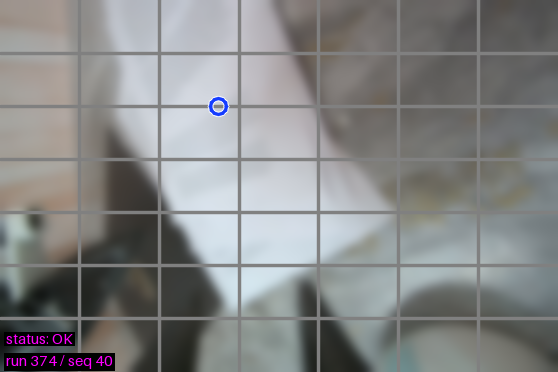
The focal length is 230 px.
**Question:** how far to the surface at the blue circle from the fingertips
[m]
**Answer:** 0.147 m

